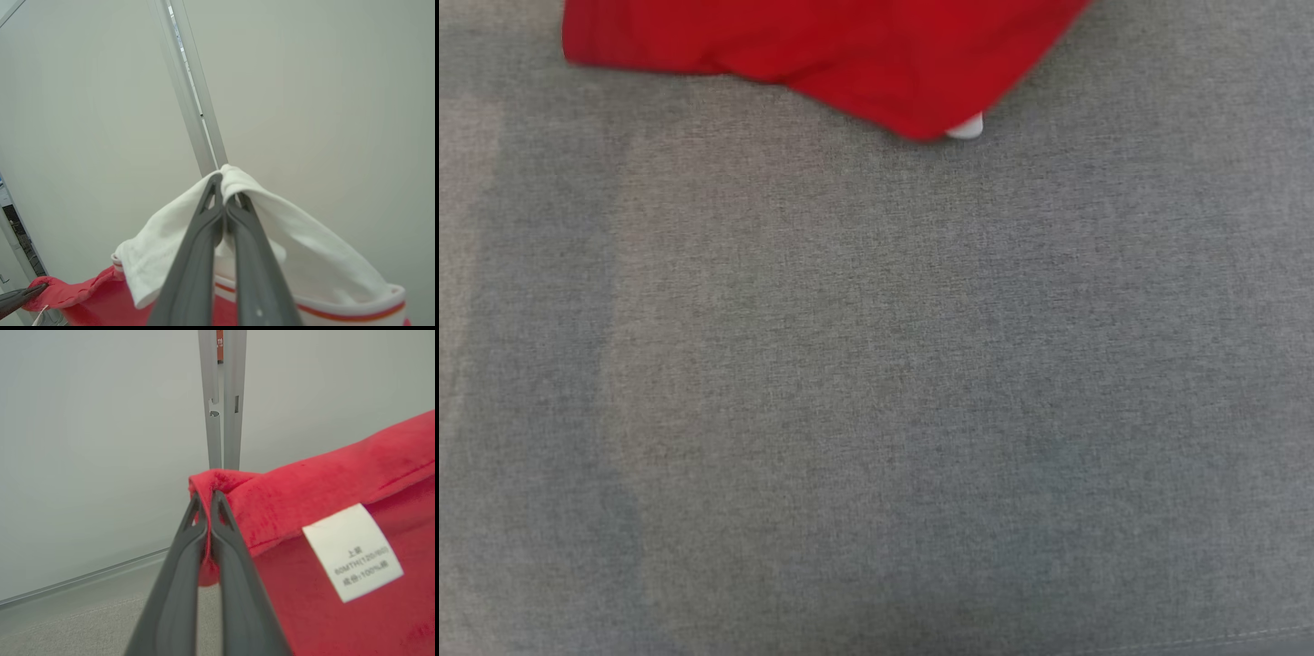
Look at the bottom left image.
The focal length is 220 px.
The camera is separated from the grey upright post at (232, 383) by 40.5 cm.
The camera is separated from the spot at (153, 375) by 35.5 cm.
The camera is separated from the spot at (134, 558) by 65.3 cm.
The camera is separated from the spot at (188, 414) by 42.0 cm.
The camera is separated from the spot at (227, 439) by 48.8 cm.
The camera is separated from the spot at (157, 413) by 39.9 cm.
